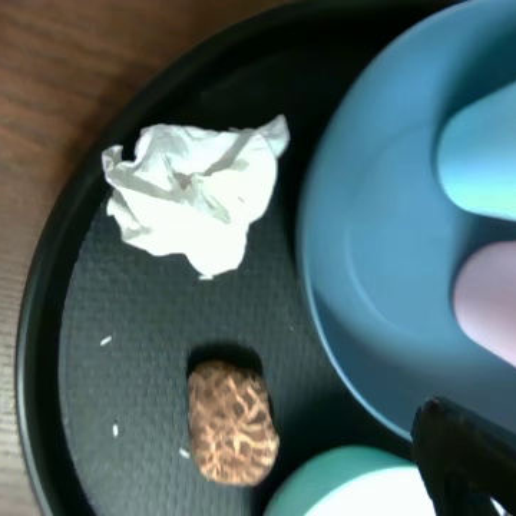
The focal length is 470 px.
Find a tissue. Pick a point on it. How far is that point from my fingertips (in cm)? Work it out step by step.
Where the fingertips would meet: at (190, 423), depth: about 9.5 cm
Tissue: at (194, 187), depth: about 19.6 cm
Ahead = object depth - fingertip depth = 19.6 - 9.5 = 10.1 cm
Right of the fingertips: about 0.0 cm
Down from the fingertips: about -6.4 cm
Distance = sqrt(ahead^2 + right^2 + down^2) = sqrt(10.1^2 + 0.0^2 + (-6.4)^2) = 12.0 cm
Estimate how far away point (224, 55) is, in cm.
20.7
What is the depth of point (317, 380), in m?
0.24
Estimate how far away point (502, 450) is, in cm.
7.0
